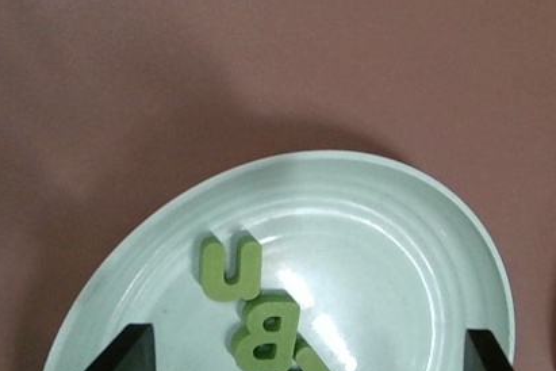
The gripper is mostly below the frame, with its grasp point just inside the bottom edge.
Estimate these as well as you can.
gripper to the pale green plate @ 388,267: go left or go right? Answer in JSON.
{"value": "right"}
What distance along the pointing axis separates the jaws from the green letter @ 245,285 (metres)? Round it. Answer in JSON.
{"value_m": 0.04}
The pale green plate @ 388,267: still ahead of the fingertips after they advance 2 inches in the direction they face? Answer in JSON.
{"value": true}
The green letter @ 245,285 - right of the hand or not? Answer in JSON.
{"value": false}
